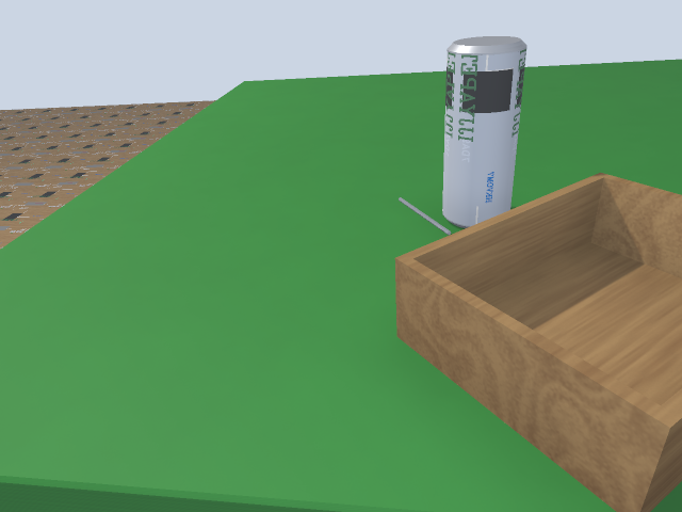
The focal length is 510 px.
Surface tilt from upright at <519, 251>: 0°
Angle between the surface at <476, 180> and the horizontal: 90°
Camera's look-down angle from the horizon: 30°
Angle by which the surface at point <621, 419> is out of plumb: 0°
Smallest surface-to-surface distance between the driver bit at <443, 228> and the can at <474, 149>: 0.8 cm
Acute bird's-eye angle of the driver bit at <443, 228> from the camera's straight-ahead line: 21°
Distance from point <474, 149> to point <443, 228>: 6.6 cm
